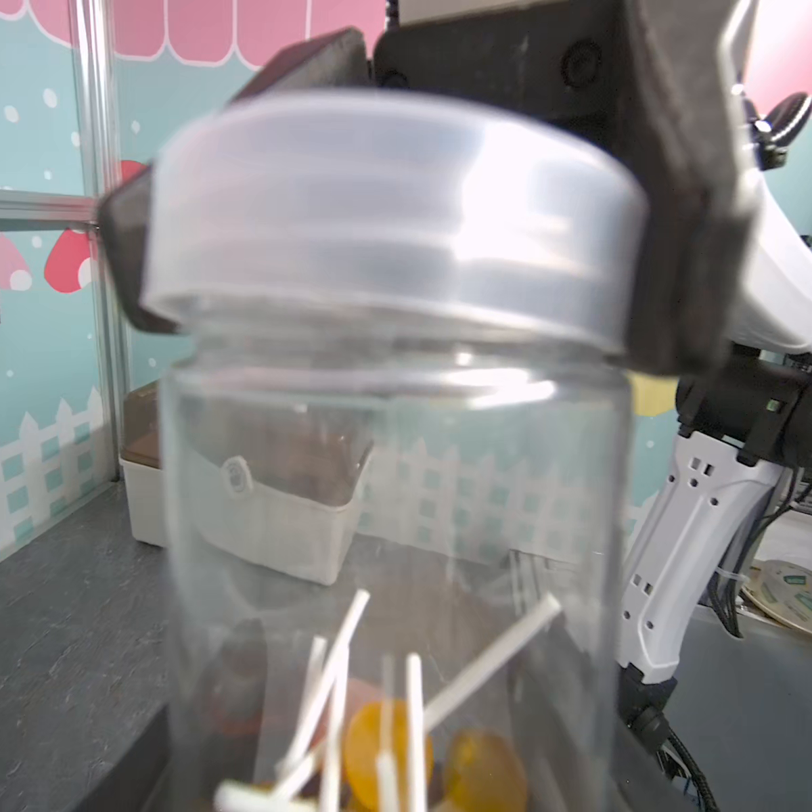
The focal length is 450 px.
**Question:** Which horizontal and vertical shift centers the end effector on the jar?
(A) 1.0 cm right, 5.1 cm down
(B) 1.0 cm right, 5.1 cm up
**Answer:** (B)

